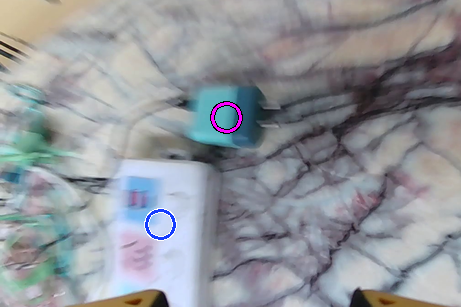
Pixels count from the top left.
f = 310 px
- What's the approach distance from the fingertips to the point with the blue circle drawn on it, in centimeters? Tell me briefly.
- 8.9 cm ahead.
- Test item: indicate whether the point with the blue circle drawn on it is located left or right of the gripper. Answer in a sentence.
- I'd say left.
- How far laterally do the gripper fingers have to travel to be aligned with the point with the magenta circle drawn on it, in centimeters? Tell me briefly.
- About 2.7 cm left, I think.
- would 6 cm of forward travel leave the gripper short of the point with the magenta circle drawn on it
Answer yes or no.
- Yes
